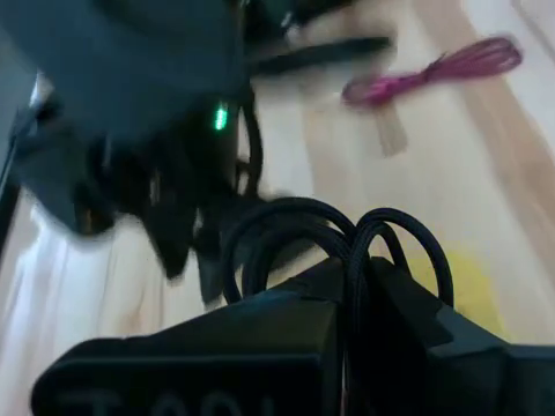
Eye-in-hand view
[request] Find the real distance, not the image one, between the point at column 545, row 230 and the point at column 82, row 311. Use a full sentence.
[reply] The direct distance between the point at column 545, row 230 and the point at column 82, row 311 works out to 40.1 centimeters.
[request] how much farther is the point at column 406, row 72 compared to the point at column 552, row 117
Use a full sentence.
[reply] The front-to-back separation from the point at column 552, row 117 back to the point at column 406, row 72 is 7.5 centimeters.
[request] Tell me the distance between the point at column 497, row 265 and the point at column 544, row 20. Use a full sentence.
[reply] The estimated distance from the point at column 544, row 20 to the point at column 497, row 265 is 21.4 centimeters.
[request] What's the range from the camera to the point at column 82, row 311? Use a full sentence.
[reply] The point at column 82, row 311 has a depth from the camera of 38.1 centimeters.
[request] Need depth of the point at column 544, row 20 from the camera. Use a full sentence.
[reply] From where the picture was taken, the point at column 544, row 20 is about 28.3 centimeters away.
[request] Checking: how far is the point at column 552, row 117 from the point at column 406, row 72? Use a full sentence.
[reply] distance from the point at column 552, row 117 to the point at column 406, row 72 is roughly 12.4 centimeters
[request] Can you tell how far the point at column 382, row 59 is from the camera? Use a full sentence.
[reply] Looking through the camera, the point at column 382, row 59 is about 34.2 centimeters away.
[request] I want to know how far the point at column 545, row 230 is from the camera. Use a full sentence.
[reply] The distance from the camera to the point at column 545, row 230 comes out to 22.0 centimeters.
